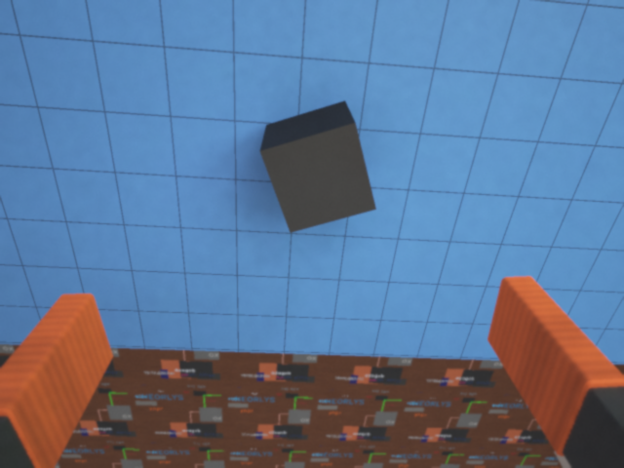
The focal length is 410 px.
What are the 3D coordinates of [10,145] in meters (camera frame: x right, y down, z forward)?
(-0.141, -0.041, 0.192)

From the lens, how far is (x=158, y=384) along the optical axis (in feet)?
5.370

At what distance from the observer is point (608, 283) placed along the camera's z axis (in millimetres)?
244

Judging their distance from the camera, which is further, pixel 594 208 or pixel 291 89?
pixel 594 208

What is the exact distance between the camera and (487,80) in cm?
18.4

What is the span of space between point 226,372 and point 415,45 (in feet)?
5.302

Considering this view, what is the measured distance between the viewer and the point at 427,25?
0.172m

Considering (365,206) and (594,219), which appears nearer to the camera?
(365,206)

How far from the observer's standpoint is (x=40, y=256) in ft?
0.730

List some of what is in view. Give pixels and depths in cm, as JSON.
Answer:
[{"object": "block", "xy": [317, 167], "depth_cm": 16.2}]

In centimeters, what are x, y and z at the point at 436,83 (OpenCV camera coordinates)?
(5.6, -6.7, 18.4)

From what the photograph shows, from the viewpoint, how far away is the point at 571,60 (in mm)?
181

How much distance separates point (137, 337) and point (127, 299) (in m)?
0.030

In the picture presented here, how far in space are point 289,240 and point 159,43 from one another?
110 mm

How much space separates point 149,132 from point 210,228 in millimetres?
56

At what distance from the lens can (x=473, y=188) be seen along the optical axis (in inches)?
8.28

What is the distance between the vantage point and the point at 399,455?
1.928 metres

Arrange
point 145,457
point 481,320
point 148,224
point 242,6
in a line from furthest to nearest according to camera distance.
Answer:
point 145,457 → point 481,320 → point 148,224 → point 242,6
